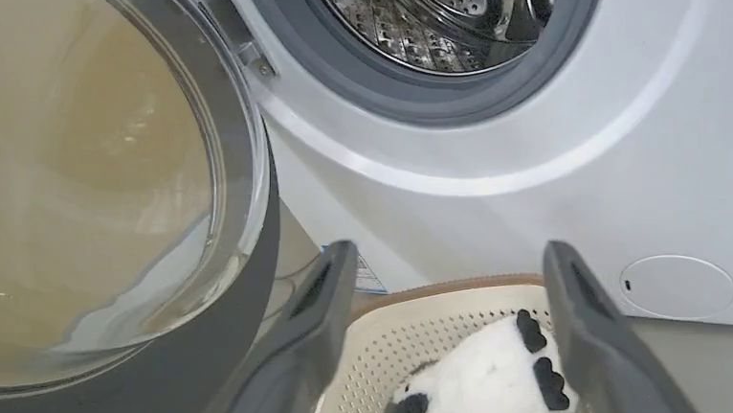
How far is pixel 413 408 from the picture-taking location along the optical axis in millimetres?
501

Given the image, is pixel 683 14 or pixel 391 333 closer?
pixel 683 14

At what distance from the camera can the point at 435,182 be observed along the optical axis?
54.2cm

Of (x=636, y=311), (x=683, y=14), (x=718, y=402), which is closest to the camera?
(x=683, y=14)

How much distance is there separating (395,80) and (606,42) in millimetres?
229

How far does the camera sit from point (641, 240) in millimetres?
442

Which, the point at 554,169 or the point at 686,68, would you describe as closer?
the point at 686,68

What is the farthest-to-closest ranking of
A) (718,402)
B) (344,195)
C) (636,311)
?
(344,195) > (636,311) > (718,402)

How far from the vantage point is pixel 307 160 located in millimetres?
613

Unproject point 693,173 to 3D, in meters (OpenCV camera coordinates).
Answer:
(0.281, -0.029, 0.368)

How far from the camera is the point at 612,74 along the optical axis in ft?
1.204

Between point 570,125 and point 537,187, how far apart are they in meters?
0.073

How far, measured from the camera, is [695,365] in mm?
476

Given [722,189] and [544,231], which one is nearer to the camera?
[722,189]

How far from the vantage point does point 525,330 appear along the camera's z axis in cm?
47.7

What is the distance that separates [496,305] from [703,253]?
22.4 centimetres

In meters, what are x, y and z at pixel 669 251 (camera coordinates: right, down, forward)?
(0.307, 0.045, 0.434)

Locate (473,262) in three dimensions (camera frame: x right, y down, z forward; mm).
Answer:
(138, 72, 595)

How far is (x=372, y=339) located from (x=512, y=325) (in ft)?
0.604

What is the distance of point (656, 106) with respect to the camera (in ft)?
1.140

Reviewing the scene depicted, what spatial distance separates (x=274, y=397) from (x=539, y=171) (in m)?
0.434

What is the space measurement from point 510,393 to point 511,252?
171mm

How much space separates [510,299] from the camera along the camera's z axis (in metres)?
0.514
